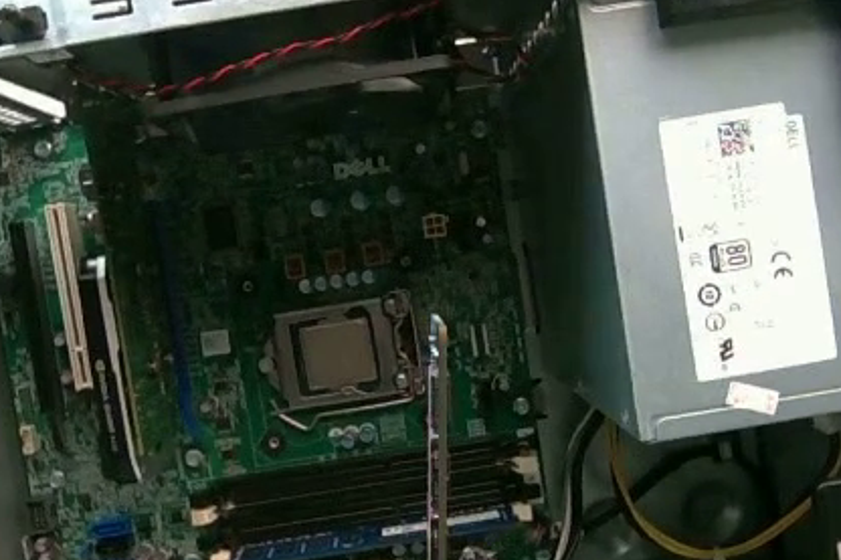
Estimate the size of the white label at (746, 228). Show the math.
Real size ~ 7.7 cm
Edge pixels: (728, 112), (768, 368)
Apparent size = sqrt((768 - 728)**2 + (368 - 112)**2) = 259 px
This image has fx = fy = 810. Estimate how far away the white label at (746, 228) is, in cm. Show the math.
Depth = focal length * real size / apparent size = 810 * 7.7 / 259 = 24.1 cm
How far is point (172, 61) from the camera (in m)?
0.233
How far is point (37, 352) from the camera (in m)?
0.373
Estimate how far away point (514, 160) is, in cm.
38.1
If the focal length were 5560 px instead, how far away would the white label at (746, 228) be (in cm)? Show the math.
Depth = focal length * real size / apparent size = 5560 * 7.7 / 259 = 165.3 cm
